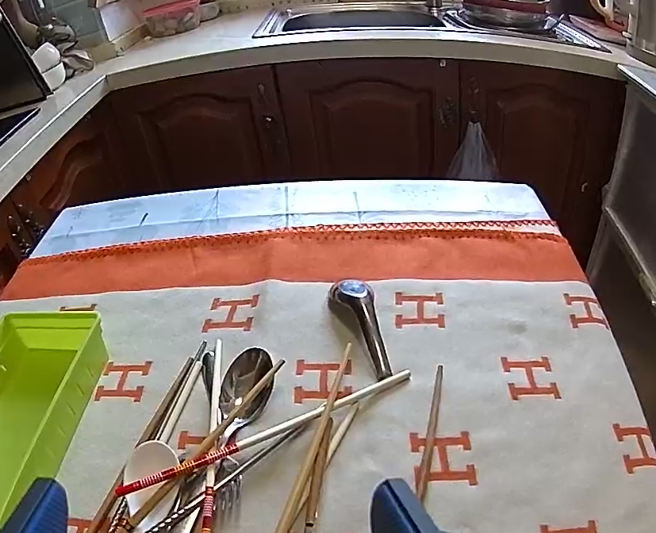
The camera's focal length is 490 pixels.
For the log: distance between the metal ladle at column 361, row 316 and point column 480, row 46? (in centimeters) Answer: Roughly 70.7 cm.
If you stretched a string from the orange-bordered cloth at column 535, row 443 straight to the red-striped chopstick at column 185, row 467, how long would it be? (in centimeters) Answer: Approximately 25.6 cm.
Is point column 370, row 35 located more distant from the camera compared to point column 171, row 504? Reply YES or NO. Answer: YES
